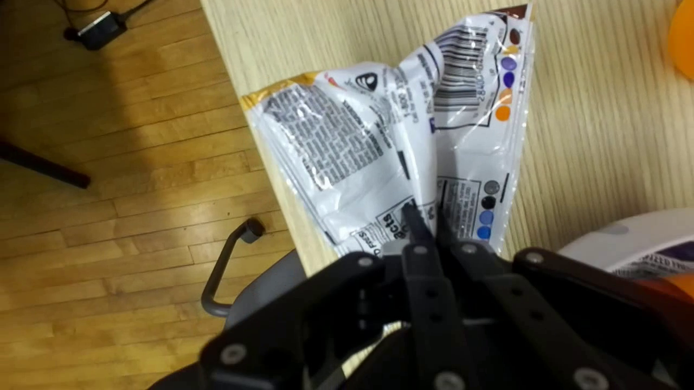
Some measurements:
Can you tell if the point at <195, 192> is closer to the camera than the crinkled white snack bag near <347, 141>?
No
How far from the camera would you say the point at <511, 157> is? Reply in plain English.
It's 14.8 centimeters away.
Report the point-to-point distance between the crinkled white snack bag near <347, 141> and the point at <202, 218>. Reply in plain English.
It comes to 104.0 centimeters.
The point at <410, 161> and the point at <303, 220>: which is further from the camera? Reply in plain English.
The point at <303, 220> is the farther one.
How far apart are the point at <511, 157> and the point at <195, 192> in real space, point to point? Reply in plain English.
roughly 105.0 centimeters
